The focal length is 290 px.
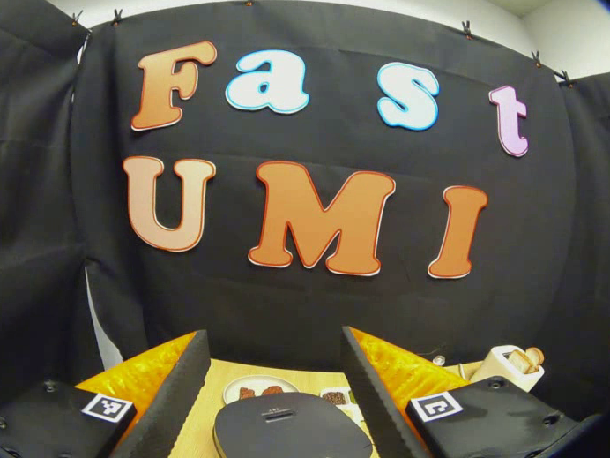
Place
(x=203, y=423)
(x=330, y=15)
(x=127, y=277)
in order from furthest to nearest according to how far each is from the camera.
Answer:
1. (x=127, y=277)
2. (x=330, y=15)
3. (x=203, y=423)

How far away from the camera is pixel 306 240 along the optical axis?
2.533ft

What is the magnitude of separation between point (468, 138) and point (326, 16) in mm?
631

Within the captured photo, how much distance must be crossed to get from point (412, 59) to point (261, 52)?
0.475 meters

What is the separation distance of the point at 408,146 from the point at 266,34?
1.927ft

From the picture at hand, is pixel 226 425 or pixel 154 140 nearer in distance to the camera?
pixel 226 425

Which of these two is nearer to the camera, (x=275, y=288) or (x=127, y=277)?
(x=275, y=288)

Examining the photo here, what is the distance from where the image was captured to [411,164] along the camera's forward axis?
736 millimetres

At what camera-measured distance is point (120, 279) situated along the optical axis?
2.895ft

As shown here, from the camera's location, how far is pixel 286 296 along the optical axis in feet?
2.638

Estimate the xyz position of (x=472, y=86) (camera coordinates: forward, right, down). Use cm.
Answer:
(69.1, 57.3, -50.9)

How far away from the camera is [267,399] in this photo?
41.9 centimetres

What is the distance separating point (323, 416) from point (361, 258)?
49.2 centimetres

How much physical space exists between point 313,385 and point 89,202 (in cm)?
100.8

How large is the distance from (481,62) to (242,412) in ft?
4.180

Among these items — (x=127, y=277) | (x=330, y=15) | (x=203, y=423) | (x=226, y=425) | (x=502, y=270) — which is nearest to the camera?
(x=226, y=425)

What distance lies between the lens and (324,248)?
2.544 feet

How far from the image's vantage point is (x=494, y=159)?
72.5cm

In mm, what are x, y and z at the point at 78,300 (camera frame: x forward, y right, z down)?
(765, -820, 321)

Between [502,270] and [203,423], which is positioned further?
[502,270]

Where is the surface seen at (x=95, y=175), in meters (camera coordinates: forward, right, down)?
(0.770, -0.726, -0.208)

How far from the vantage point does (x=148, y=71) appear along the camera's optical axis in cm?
68.4

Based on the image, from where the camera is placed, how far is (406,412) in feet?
0.243
